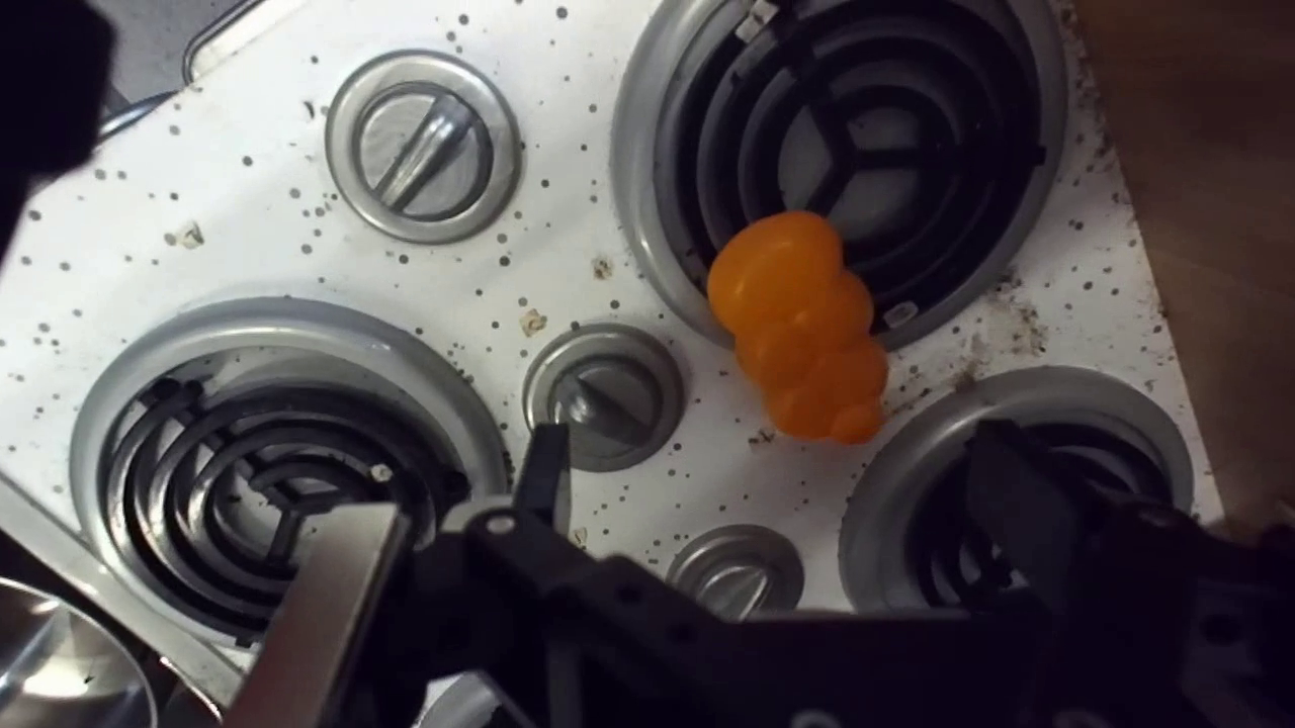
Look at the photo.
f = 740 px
If the orange toy were pushed to the pot at pixel <61, 657>, would it move closer to the viewer or farther from the viewer? -> farther
Compared with the orange toy, which side is the pot at pixel <61, 657> on in the image, left or right? -> left
Is the orange toy narrow enough to fit between fingers that open to 0.11 m? -> Yes
To get the pot at pixel <61, 657> to the orange toy, which way does it have to go in the frame: down or up? -> up
